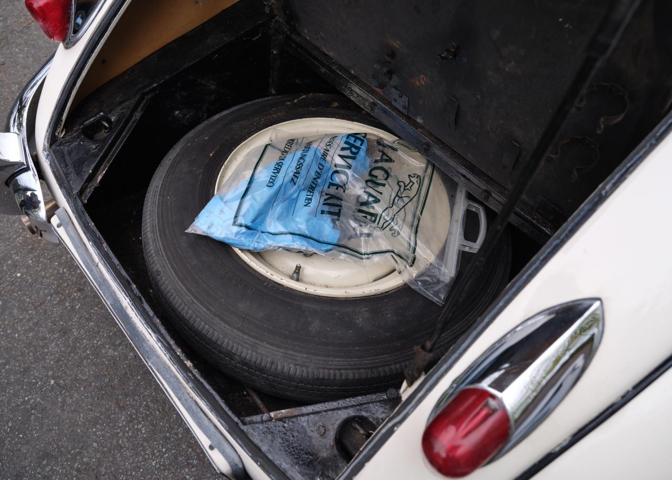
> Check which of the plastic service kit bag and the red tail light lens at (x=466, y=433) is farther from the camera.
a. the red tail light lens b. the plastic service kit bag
b.
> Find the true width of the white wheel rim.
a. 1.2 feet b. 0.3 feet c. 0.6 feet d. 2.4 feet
a.
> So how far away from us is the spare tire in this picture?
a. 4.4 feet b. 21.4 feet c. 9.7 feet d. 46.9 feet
a.
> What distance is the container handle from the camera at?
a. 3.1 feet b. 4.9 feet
b.
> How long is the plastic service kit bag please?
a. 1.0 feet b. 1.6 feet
b.
